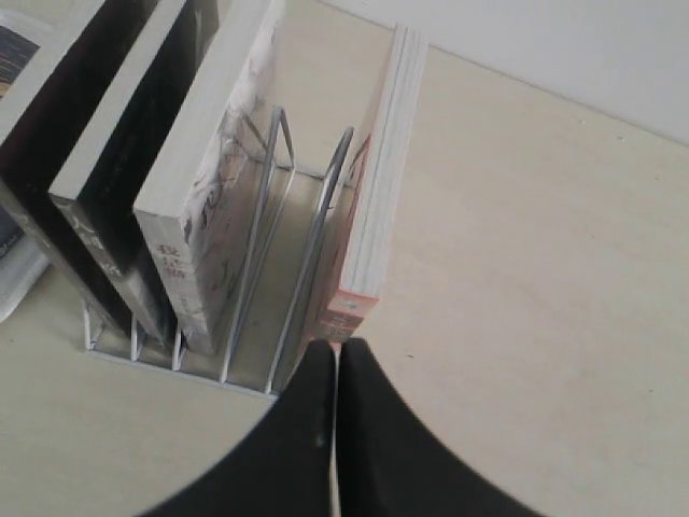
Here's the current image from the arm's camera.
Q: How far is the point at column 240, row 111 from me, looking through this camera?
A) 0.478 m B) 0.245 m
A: B)
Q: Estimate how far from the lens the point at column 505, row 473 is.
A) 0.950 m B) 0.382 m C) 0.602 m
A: B)
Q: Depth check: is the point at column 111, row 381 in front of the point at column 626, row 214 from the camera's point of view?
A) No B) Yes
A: B)
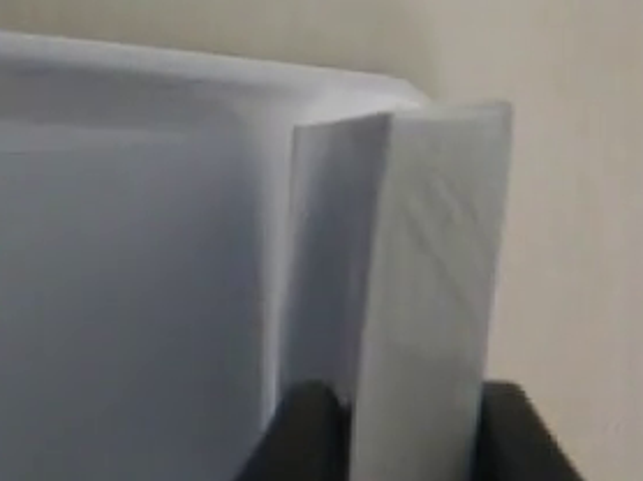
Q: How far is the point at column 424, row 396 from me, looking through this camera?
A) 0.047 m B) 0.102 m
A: B)
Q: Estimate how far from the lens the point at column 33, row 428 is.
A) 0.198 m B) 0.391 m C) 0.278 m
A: C)
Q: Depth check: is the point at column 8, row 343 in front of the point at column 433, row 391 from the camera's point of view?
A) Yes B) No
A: B)
